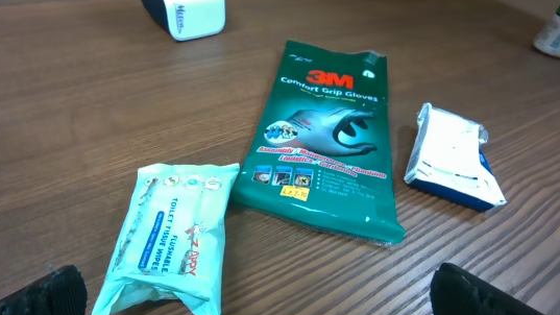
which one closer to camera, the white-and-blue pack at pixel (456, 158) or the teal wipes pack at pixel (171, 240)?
the teal wipes pack

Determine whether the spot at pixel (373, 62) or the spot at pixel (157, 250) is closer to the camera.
the spot at pixel (157, 250)

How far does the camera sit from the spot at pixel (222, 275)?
roughly 23.2 cm

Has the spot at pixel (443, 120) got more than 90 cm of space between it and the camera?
no

